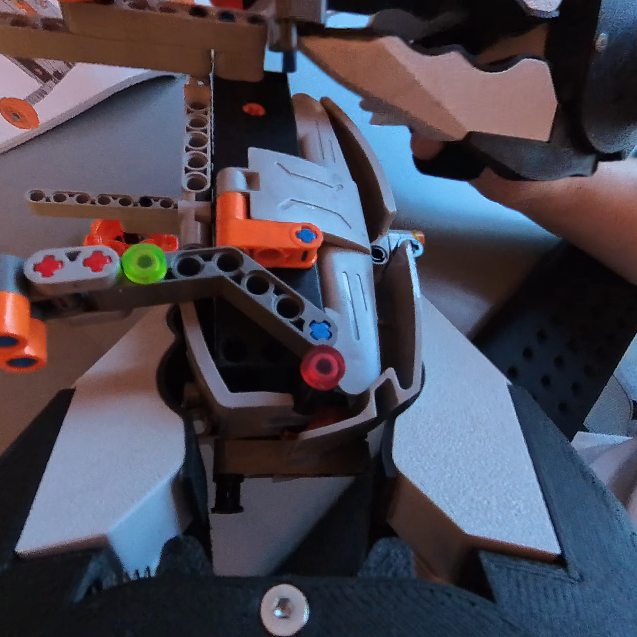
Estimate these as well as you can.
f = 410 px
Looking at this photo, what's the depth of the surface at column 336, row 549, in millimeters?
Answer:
Close to 202mm.
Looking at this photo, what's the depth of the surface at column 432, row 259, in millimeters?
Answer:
Close to 287mm.
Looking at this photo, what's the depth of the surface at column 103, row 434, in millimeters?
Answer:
Close to 76mm.
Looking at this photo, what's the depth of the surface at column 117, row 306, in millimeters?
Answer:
Close to 80mm.
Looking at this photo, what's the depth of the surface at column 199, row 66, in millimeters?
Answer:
Close to 121mm.
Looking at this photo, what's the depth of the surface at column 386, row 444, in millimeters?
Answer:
Close to 77mm.
